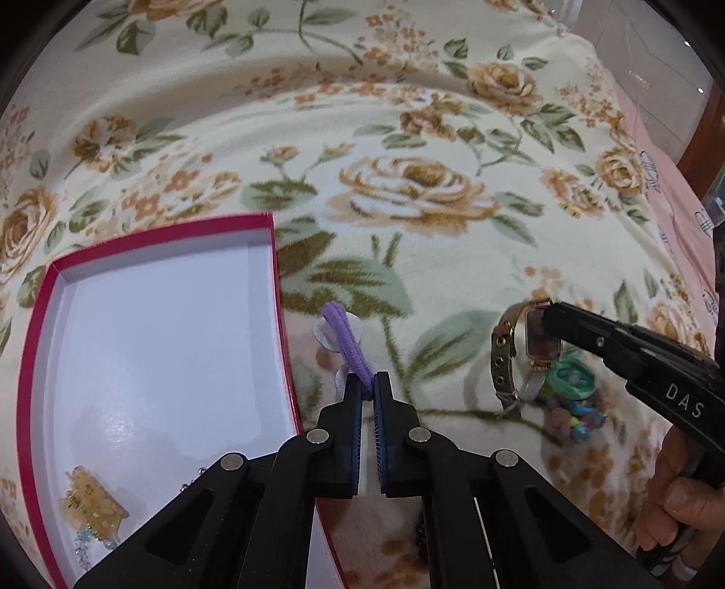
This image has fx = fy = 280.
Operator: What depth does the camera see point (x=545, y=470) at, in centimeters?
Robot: 12.3 cm.
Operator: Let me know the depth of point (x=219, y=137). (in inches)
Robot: 9.5 in.
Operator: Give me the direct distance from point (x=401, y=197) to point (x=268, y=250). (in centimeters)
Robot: 11.8 cm.
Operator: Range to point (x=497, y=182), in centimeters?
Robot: 26.3 cm.
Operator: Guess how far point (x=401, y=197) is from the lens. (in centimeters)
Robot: 22.1 cm.
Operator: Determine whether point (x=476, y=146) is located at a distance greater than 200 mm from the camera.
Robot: Yes.
